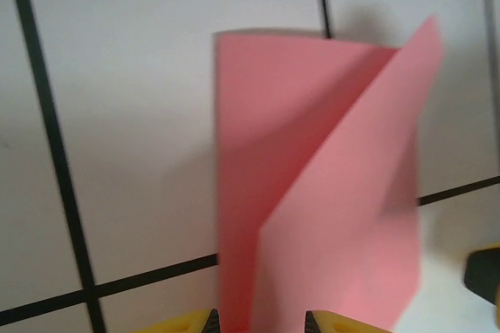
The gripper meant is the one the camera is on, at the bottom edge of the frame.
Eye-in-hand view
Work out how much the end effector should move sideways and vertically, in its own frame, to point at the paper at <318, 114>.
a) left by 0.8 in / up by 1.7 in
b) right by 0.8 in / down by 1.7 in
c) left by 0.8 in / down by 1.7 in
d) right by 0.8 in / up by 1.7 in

d

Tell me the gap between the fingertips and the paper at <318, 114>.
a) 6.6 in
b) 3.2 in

b

